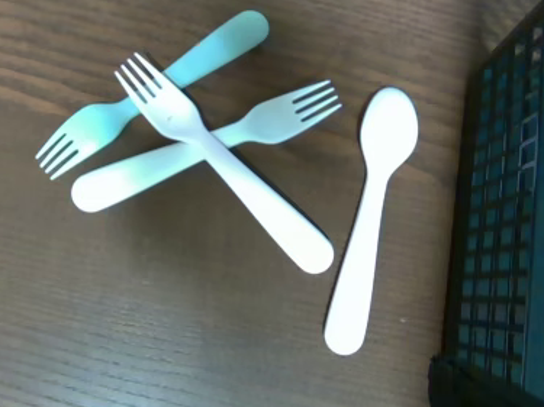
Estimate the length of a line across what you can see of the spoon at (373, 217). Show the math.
Actual size ≈ 15.8 cm
Edges: (348, 354), (397, 91)
Apparent size = √((397 - 348)² + (354 - 91)²) = 268 px
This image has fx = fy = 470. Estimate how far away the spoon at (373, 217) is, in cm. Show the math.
Depth = focal length · actual size / apparent size = 470 · 15.8 / 268 = 27.7 cm
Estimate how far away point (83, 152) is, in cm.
26.7
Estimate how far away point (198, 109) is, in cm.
27.8
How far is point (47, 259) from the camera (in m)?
0.263
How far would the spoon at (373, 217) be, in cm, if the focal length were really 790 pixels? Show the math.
Depth = focal length · actual size / apparent size = 790 · 15.8 / 268 = 46.6 cm
